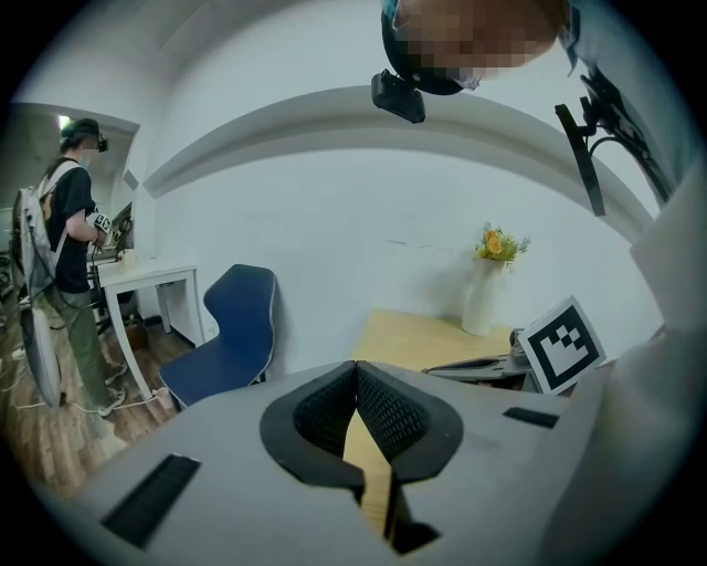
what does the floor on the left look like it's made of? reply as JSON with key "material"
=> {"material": "wood or wood-look planks"}
I'd like the distance from the camera to pixel [235, 202].
=> 75.2 cm
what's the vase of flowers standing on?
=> It's standing on a light wood-coloured tabletop against the wall.
distance from camera to pixel [288, 307]?
=> 77.0 cm
Give the depth of the white wall at [330, 220] relative to the camera.
=> 64.8 cm
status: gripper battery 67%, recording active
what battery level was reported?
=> 67%
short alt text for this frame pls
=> Fisheye gripper view of a white room
